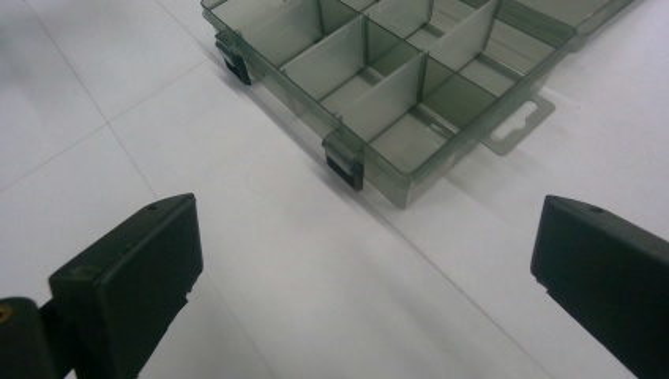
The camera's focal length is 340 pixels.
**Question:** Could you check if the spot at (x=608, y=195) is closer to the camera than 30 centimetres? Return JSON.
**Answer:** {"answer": true}

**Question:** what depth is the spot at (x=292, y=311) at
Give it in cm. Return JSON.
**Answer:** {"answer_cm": 17.1}

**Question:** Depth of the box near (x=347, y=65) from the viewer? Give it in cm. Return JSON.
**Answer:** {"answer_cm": 22.5}

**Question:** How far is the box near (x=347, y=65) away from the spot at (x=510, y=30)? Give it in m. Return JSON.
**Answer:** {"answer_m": 0.119}

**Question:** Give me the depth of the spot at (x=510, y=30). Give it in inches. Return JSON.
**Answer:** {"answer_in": 9.4}

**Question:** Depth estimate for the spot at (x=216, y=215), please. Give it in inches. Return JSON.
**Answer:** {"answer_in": 7.9}

